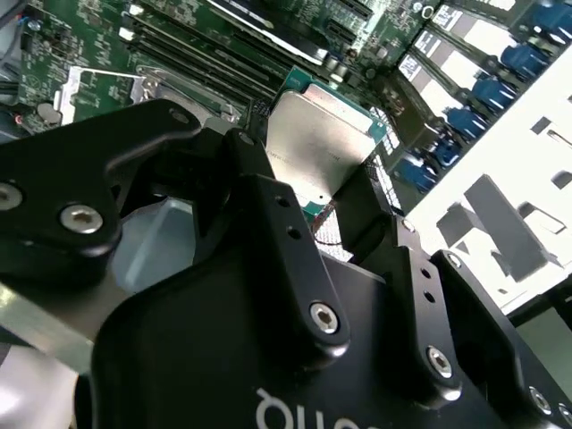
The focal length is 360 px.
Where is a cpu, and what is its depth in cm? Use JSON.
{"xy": [323, 134], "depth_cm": 14.4}
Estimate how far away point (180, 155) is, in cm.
10.2
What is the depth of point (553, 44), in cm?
16.8
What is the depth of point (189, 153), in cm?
10.3
